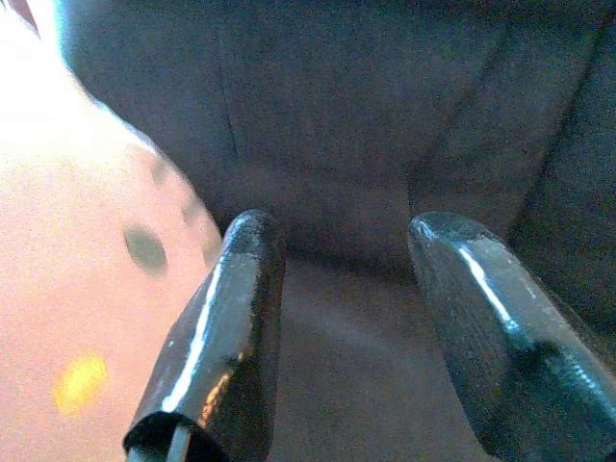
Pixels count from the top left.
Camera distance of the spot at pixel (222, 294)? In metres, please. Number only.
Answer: 0.063
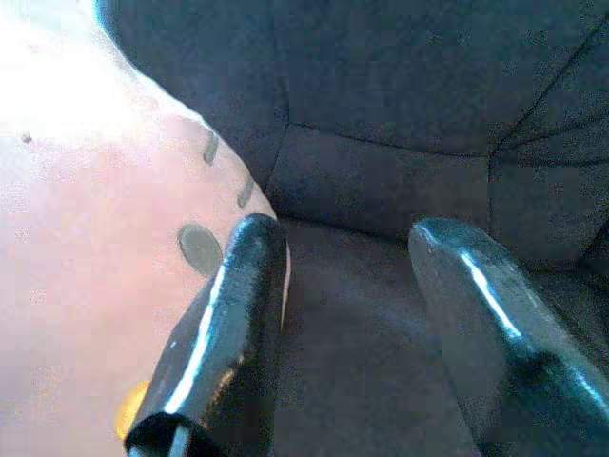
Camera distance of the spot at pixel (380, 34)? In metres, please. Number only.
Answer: 0.355
